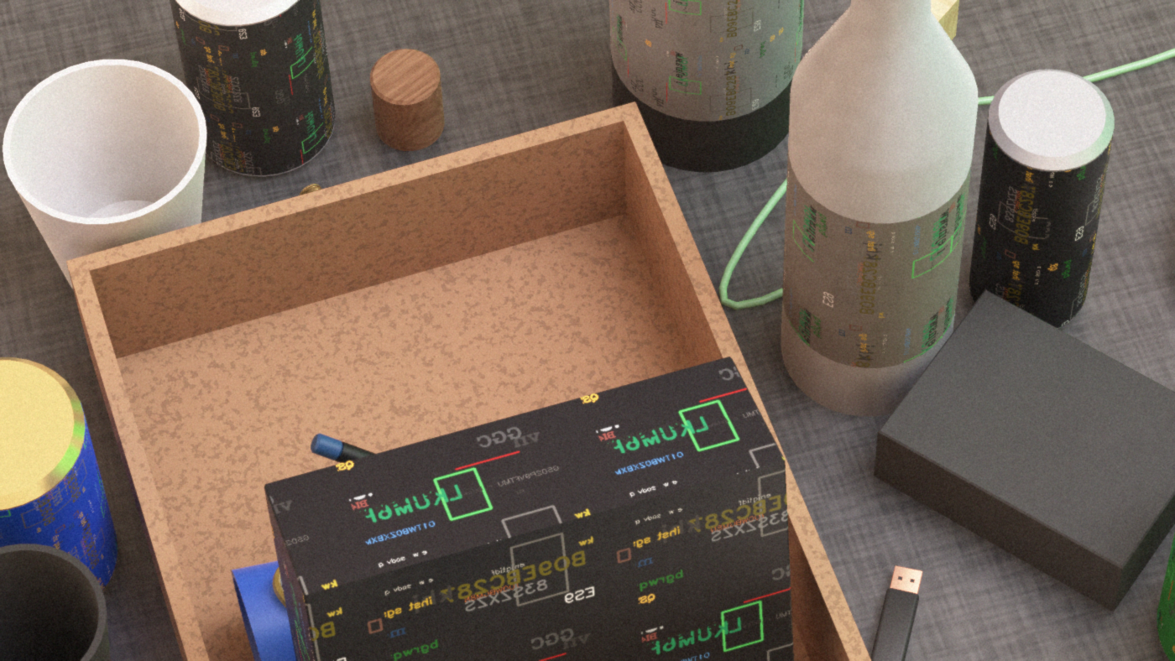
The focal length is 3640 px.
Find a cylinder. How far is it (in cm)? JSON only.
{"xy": [407, 100], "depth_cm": 166.2}
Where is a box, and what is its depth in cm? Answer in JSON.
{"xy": [1039, 449], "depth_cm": 155.3}
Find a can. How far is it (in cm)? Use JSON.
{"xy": [1041, 193], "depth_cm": 153.5}
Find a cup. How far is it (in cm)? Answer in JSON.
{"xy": [107, 156], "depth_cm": 165.5}
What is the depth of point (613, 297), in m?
1.644
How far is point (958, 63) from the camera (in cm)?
145.5
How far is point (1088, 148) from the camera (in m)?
1.522
